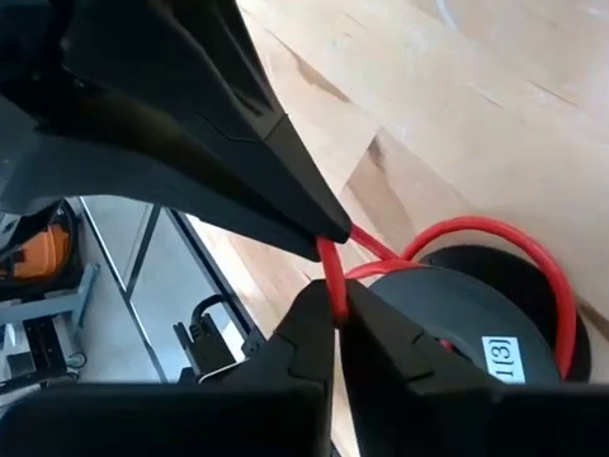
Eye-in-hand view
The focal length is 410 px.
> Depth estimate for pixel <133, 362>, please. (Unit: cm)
It's roughly 235.7 centimeters from the lens.
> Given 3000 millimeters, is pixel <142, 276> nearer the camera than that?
Yes.
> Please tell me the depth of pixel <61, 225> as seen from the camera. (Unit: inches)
Pixel <61, 225> sits about 109.5 inches away.
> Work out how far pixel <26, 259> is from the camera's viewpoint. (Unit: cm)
About 265.1 centimeters from the camera.
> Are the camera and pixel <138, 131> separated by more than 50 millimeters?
Yes.
